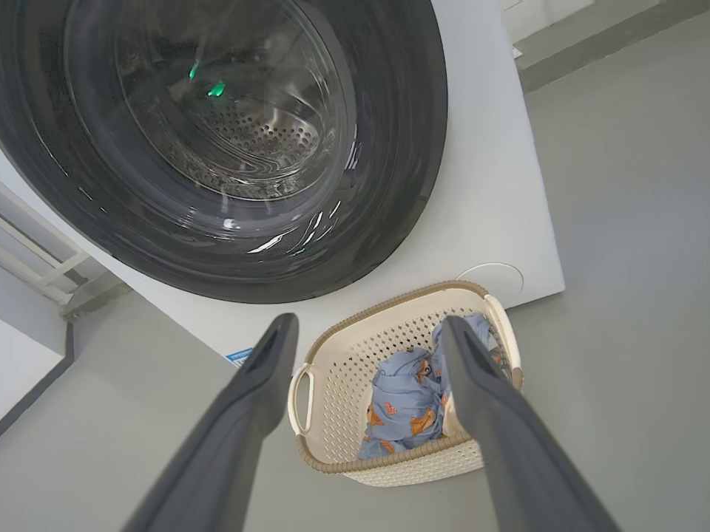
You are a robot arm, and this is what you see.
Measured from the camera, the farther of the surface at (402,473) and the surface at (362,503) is the surface at (362,503).
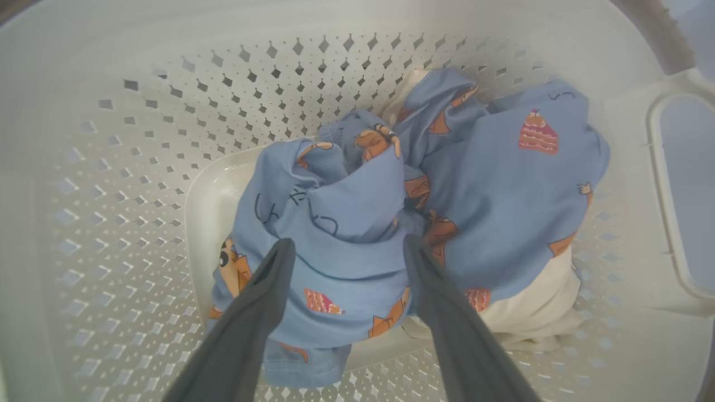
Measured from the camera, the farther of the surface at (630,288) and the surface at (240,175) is the surface at (240,175).
